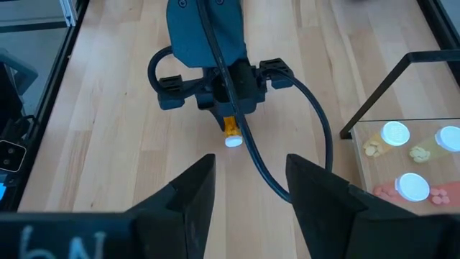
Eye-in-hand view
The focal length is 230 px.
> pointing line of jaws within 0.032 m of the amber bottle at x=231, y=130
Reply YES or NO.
NO.
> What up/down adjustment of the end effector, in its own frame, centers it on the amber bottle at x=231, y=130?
Down by 0.069 m.
